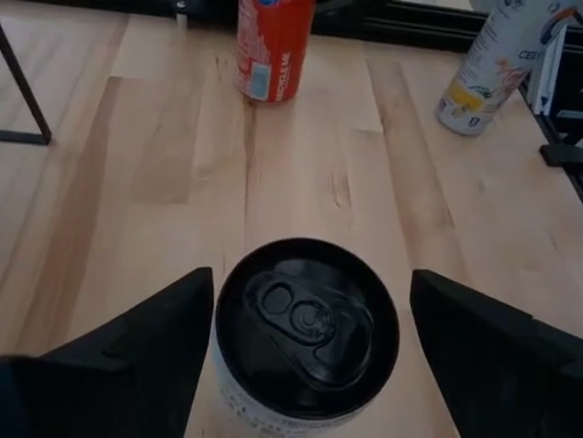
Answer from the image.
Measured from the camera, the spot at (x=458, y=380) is 0.08 m away.
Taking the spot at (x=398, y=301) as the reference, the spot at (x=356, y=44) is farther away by 0.19 m.
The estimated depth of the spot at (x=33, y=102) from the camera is 0.30 m.
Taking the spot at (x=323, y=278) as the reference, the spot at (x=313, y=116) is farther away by 0.27 m.
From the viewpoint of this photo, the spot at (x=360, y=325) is 0.12 m away.
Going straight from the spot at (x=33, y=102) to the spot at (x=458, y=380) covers 0.34 m.
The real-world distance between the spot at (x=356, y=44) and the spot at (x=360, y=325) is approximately 0.45 m.
